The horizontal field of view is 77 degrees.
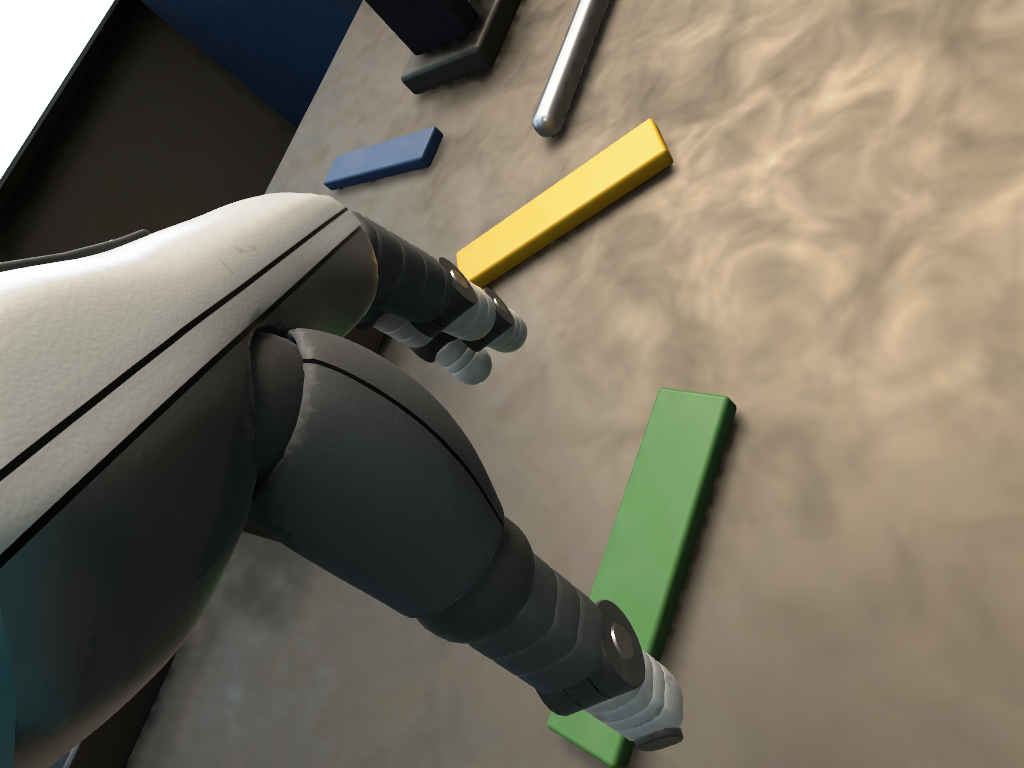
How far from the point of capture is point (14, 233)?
1.688m

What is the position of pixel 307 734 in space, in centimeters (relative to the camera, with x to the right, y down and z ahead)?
(-14.8, 25.4, 46.7)

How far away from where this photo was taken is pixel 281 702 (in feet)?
1.632

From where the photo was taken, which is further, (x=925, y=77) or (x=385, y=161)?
(x=385, y=161)

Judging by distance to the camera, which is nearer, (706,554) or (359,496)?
(359,496)

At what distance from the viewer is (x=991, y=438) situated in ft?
0.944

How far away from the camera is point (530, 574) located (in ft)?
0.349

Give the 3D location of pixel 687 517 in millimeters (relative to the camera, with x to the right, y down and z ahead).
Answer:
(93, 71, 342)

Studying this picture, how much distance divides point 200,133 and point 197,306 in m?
2.279

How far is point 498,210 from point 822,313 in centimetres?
32.2

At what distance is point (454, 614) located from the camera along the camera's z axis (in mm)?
100

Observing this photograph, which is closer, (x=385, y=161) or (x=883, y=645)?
(x=883, y=645)

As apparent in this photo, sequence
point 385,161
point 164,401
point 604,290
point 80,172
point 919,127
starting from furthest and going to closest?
point 80,172 → point 385,161 → point 604,290 → point 919,127 → point 164,401

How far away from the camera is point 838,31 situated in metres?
0.437

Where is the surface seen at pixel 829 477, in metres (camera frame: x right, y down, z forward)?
(0.159, 0.047, 0.322)

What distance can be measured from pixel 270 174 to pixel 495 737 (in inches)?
85.74

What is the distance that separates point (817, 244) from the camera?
0.380 m

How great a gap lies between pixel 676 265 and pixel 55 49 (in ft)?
6.496

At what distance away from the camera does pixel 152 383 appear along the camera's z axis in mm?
65

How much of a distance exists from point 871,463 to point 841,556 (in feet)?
0.157

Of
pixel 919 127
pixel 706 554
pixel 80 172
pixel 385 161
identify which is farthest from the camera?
pixel 80 172

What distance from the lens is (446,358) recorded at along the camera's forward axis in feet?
0.690

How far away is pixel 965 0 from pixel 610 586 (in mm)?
407
